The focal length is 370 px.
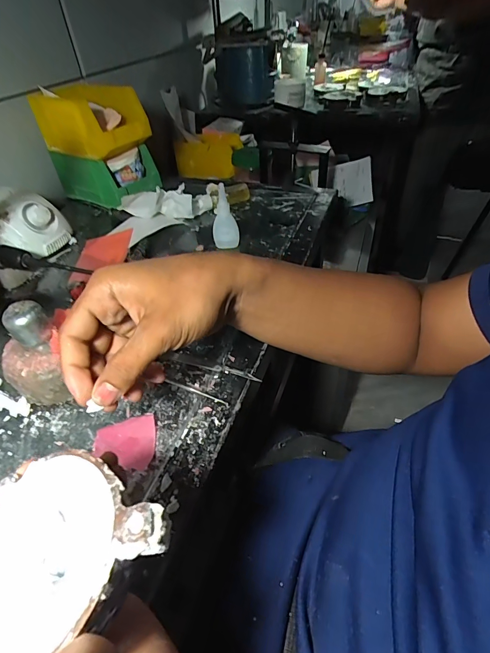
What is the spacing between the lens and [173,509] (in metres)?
0.26

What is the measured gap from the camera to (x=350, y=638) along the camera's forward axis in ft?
0.70

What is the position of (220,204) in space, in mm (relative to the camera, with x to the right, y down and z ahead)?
(-32, -158, 473)

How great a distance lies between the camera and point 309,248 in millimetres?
504

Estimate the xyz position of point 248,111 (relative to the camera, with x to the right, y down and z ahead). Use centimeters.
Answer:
(1.0, -61.5, 104.9)

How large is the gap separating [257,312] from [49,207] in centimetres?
40.3

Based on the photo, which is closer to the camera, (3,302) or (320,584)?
(320,584)

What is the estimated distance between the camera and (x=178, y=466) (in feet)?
0.93

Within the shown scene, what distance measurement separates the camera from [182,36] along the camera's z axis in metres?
0.98

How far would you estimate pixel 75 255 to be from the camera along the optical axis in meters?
0.55

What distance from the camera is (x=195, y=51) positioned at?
1.03 m

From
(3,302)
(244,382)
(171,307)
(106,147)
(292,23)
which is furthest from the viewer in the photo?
(292,23)

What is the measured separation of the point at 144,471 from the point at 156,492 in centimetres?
1.9

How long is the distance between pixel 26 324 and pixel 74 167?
17.12 inches

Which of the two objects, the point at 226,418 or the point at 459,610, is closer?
the point at 459,610

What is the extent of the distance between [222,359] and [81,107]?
1.446 feet

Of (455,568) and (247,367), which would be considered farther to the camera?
(247,367)

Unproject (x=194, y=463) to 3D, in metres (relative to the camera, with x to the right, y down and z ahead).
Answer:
(-0.039, 0.106, 0.284)

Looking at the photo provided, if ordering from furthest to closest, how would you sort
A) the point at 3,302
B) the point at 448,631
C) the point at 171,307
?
the point at 3,302 > the point at 171,307 > the point at 448,631

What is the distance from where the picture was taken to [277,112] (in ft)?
3.27

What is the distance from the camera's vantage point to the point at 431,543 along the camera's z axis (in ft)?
0.67

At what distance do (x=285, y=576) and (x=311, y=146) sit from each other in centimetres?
72.3

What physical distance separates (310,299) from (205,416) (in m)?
0.13
